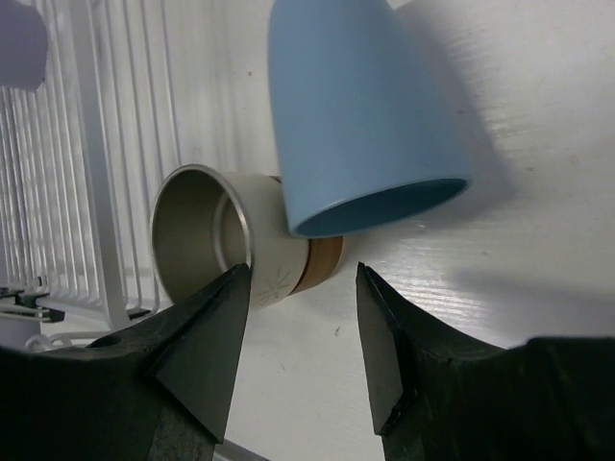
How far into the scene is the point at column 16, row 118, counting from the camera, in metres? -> 0.544 metres
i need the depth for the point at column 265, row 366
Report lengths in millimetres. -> 273 millimetres
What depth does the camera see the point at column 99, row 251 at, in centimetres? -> 20.2 centimetres
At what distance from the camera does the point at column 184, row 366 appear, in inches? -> 3.1 inches
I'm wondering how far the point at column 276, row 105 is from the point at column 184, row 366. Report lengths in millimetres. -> 116 millimetres
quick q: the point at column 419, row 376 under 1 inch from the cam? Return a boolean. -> false
